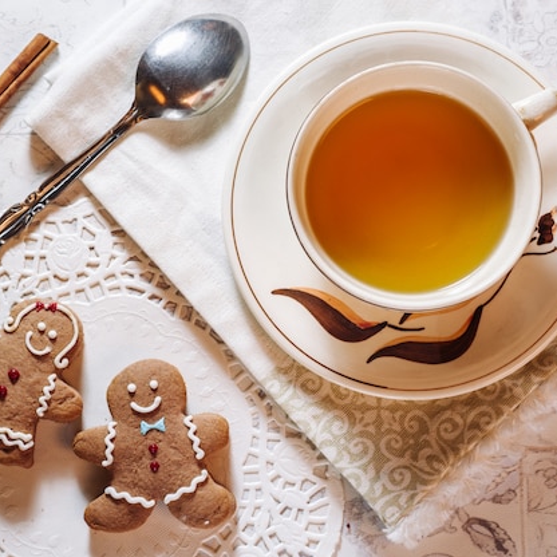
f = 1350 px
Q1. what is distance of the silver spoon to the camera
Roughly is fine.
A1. About 54 cm

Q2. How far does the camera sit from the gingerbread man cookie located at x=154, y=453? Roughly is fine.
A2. About 54 cm

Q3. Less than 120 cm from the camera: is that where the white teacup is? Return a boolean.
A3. True

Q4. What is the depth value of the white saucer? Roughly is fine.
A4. About 52 cm

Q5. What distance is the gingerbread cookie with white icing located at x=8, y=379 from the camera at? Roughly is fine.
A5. About 54 cm

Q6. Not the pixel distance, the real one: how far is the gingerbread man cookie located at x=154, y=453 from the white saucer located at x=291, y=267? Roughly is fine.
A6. About 9 cm

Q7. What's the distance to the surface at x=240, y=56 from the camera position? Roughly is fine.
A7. About 54 cm

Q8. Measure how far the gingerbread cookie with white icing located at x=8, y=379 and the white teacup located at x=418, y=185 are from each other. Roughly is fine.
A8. About 18 cm

